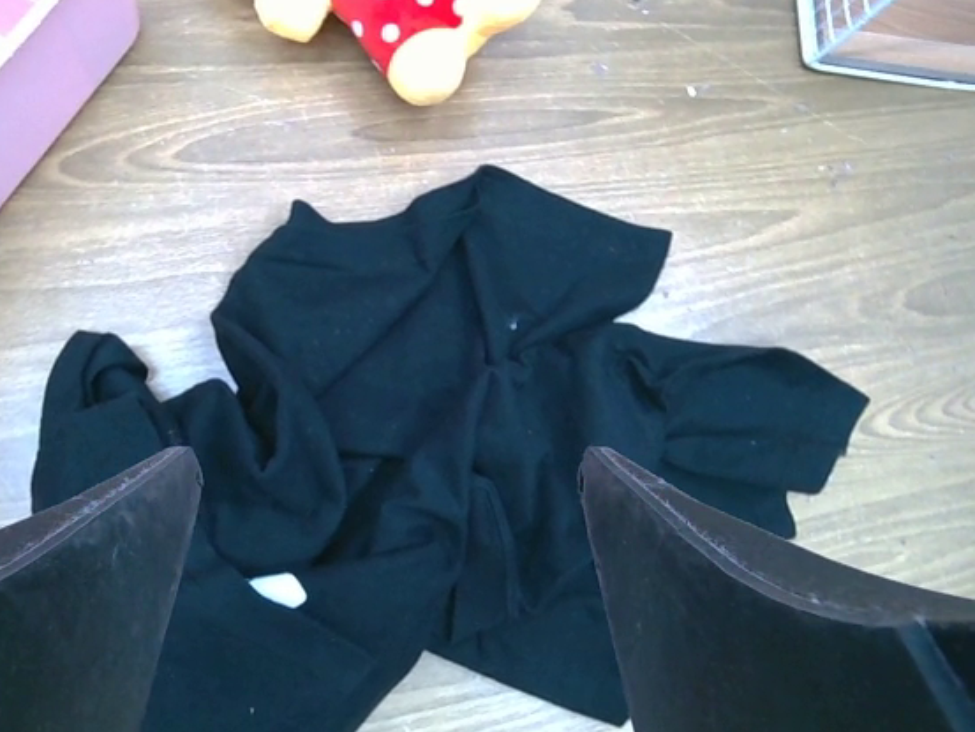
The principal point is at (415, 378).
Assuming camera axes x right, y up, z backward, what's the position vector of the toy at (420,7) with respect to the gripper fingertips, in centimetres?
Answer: (0.9, 20.0, -18.7)
